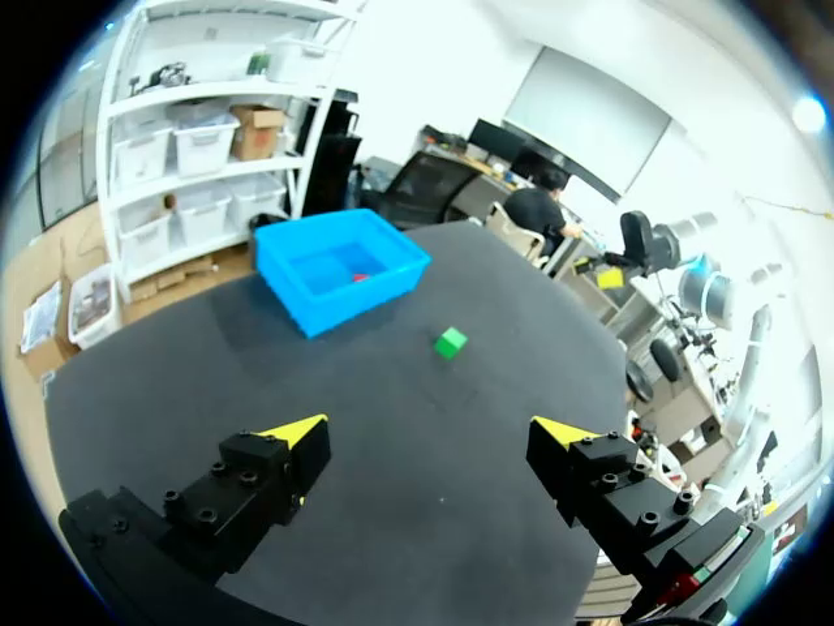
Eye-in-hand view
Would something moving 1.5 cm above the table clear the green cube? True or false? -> False
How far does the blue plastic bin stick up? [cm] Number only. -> 6.9
